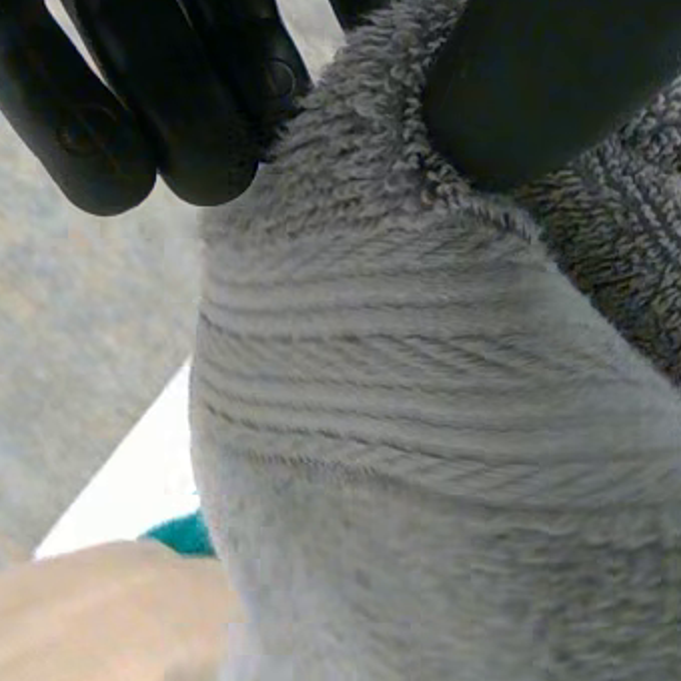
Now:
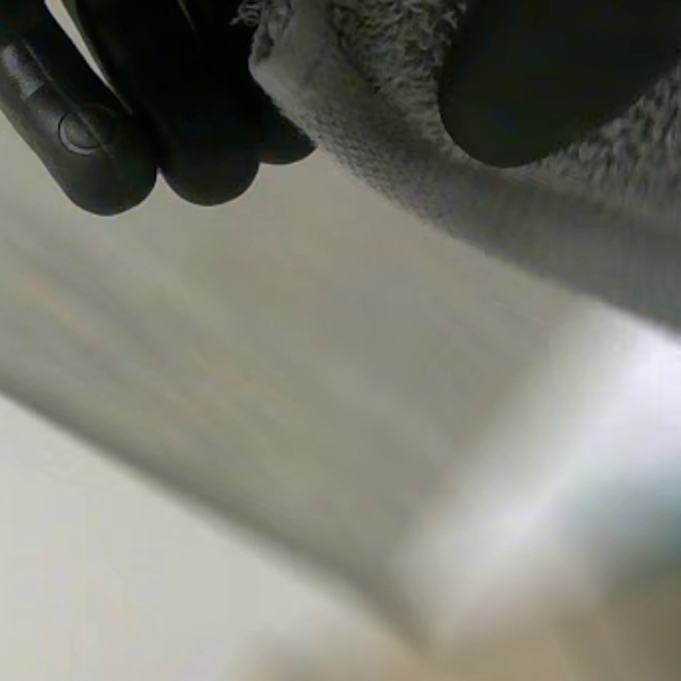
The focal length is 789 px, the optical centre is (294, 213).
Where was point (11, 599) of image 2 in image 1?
out of view
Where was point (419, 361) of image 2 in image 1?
[23, 414]
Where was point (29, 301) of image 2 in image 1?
out of view
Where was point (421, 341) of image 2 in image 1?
[26, 394]
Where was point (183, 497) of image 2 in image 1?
out of view
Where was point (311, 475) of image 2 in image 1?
out of view
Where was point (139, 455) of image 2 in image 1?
out of view
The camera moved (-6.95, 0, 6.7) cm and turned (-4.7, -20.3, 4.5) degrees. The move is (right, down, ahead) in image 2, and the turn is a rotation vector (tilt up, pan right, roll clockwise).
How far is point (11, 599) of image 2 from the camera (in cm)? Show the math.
Match in image 1: out of view, so can't triangulate
Depth by eye ≈ 61.2 cm
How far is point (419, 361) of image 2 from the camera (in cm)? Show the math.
Match in image 1: (23, 414)
Lens distortion: small
Without the rotation = (23, 414) rotated by (4.7, 20.3, -4.5) degrees = (327, 346)
Parallax in x = 327 - 419 = -92 px
Pixels from centre = 327 - 294 = 33 px
Depth = (focal length * move right - pixels from centre * move ahead) / parallax = (789 * (-6.95) - 33 * 6.7) / (-92) = (-5483.55 - 221.1) / (-92) = -5704.65 / (-92) = 62.0 cm
